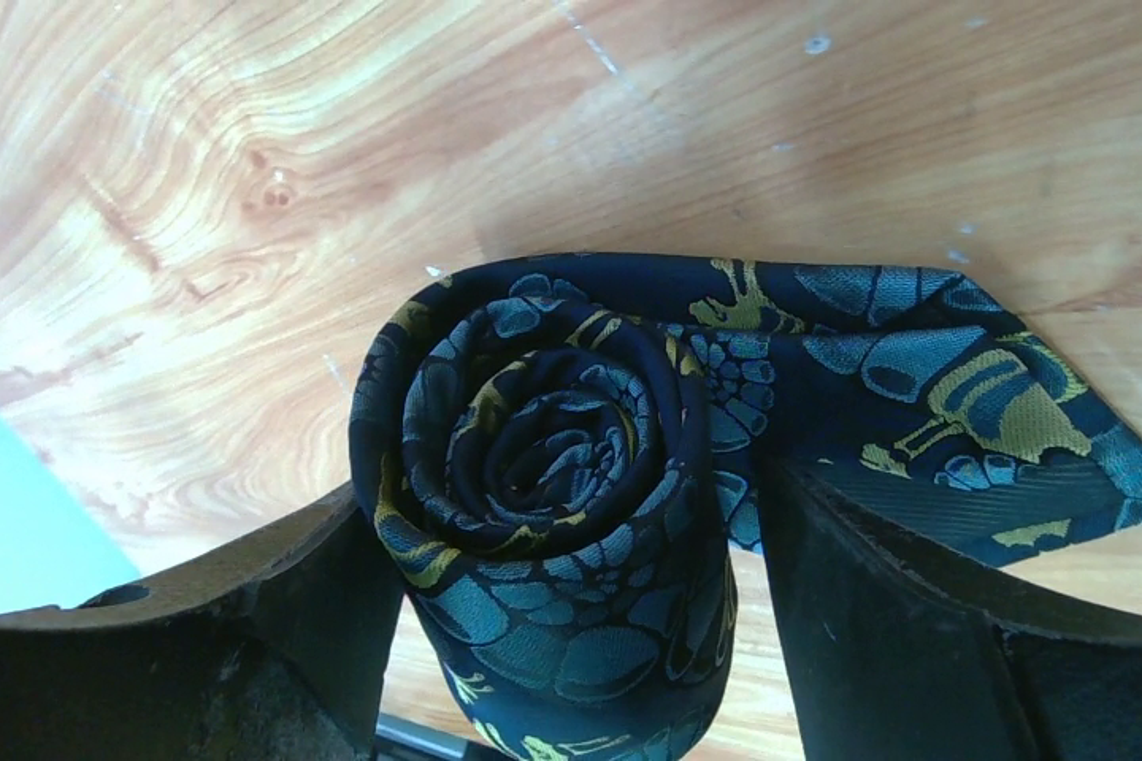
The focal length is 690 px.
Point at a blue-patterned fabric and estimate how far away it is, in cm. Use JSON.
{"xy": [586, 387], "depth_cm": 12.3}
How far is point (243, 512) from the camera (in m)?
0.332
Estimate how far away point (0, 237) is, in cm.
28.8
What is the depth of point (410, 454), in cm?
11.2
